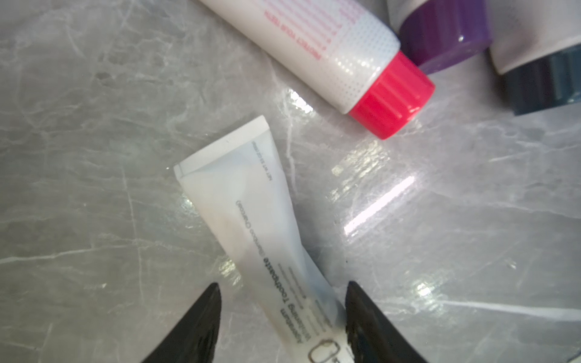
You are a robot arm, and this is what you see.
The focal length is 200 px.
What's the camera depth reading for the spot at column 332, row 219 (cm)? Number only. 11.0
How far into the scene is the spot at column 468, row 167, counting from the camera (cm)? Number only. 10.4
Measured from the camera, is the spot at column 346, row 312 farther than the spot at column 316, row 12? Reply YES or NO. YES.
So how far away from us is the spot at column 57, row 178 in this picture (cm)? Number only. 11.4
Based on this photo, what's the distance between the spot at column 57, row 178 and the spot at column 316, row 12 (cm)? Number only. 15.5
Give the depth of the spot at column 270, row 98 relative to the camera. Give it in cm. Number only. 10.3
